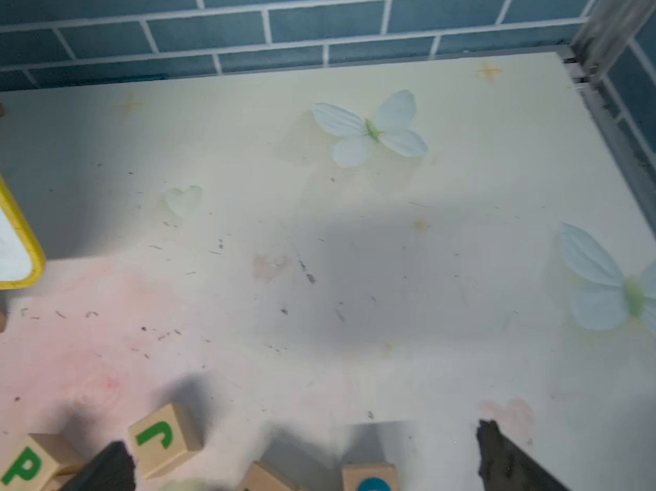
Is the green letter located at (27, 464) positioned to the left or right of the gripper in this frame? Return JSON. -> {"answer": "left"}
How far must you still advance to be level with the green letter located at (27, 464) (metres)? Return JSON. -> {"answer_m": 0.068}
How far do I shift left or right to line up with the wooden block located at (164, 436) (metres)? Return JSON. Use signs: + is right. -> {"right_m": -0.079}
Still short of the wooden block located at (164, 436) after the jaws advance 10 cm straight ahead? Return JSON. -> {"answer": false}
